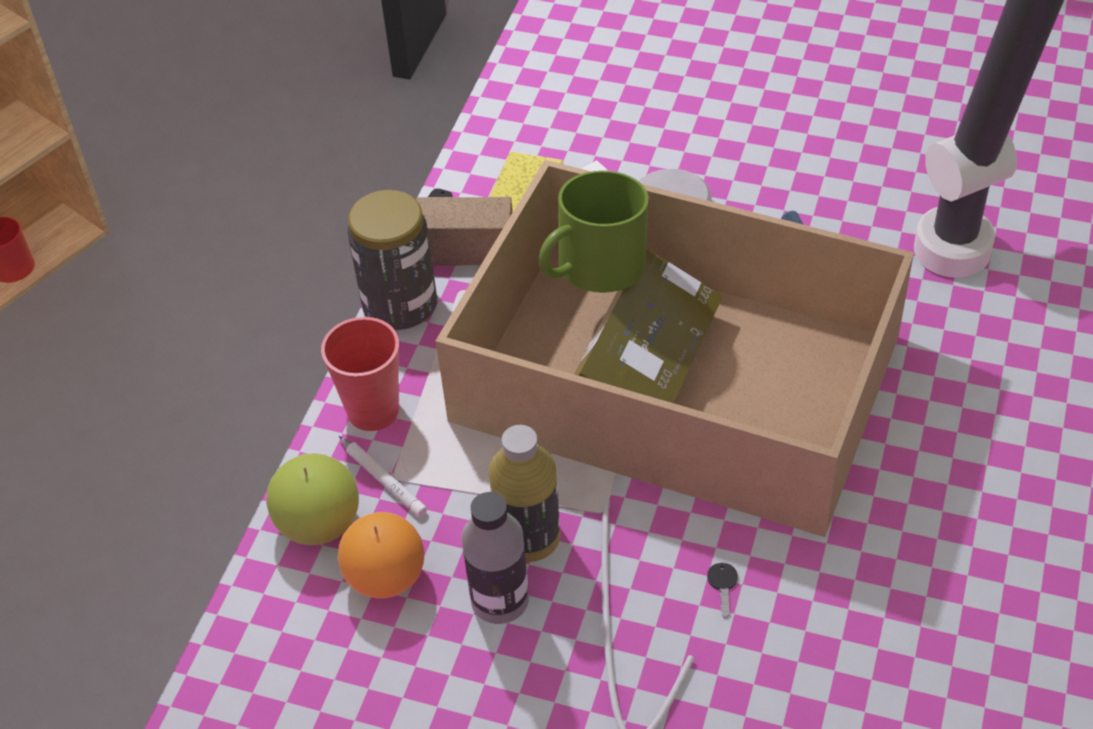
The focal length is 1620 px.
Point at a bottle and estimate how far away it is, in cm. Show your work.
Location: (494, 561)
Endpoints: (464, 562), (524, 553)
Size in pixels = sqrt((524 - 464)^2 + (562 - 553)^2) = 61 px
Real size ≈ 5.1 cm
Depth = focal length * real size / size in pixels = 1620 * 5.1 / 61 = 135.4 cm
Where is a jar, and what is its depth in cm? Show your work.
Location: (392, 259)
Endpoints: (380, 191), (406, 328)
Size in pixels = sqrt((406 - 380)^2 + (328 - 191)^2) = 139 px
Real size ≈ 14.4 cm
Depth = focal length * real size / size in pixels = 1620 * 14.4 / 139 = 167.8 cm
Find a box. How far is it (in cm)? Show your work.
Location: (651, 332)
Endpoints: (607, 309), (695, 353)
Size in pixels = sqrt((695 - 607)^2 + (353 - 309)^2) = 98 px
Real size ≈ 9.6 cm
Depth = focal length * real size / size in pixels = 1620 * 9.6 / 98 = 158.7 cm
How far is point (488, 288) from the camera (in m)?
1.56
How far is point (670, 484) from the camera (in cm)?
150.7
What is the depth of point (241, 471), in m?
2.67
